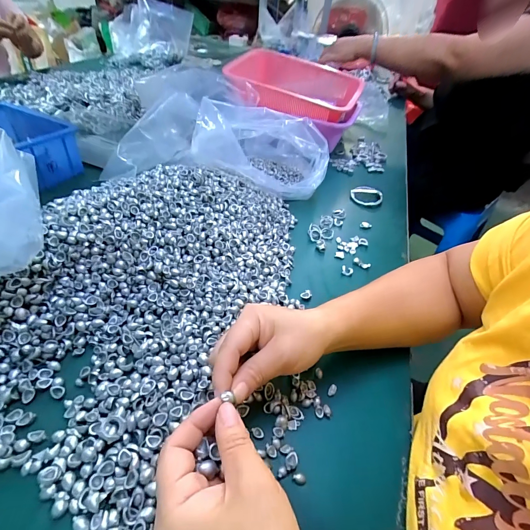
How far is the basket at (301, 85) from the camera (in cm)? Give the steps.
Endpoints: (223, 65), (357, 103)
True span ≈ 30.7 cm
Apparent span = sqrt((357 - 223)^2 + (103 - 65)^2) = 139 px
Focal length ≈ 300 px
Distance from the camera = focal length * true span / apparent span = 300 * 30.7 / 139 = 66.3 cm
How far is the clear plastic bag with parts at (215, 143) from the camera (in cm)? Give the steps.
Endpoints: (122, 137), (328, 159)
True span ≈ 37.5 cm
Apparent span = sqrt((328 - 122)^2 + (159 - 137)^2) = 207 px
Distance from the camera = focal length * true span / apparent span = 300 * 37.5 / 207 = 54.3 cm
